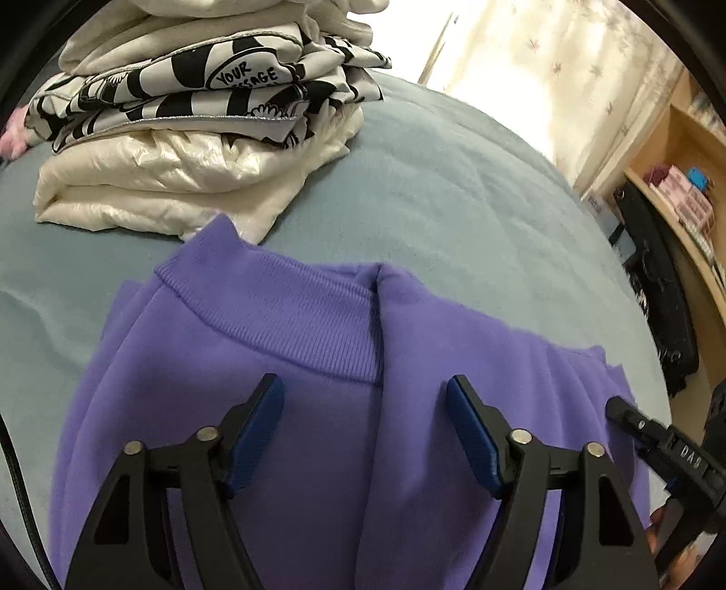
Query: At what distance from the camera does point [574, 237] appear?
Result: approximately 38.0 cm
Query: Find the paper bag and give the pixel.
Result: not visible
Query: In this picture, how far from the camera is point [385, 234]?
Result: approximately 19.1 cm
Query: Locate the purple sweatshirt and estimate the distance from the camera (centimeters).
Result: [318, 409], 10.7 cm
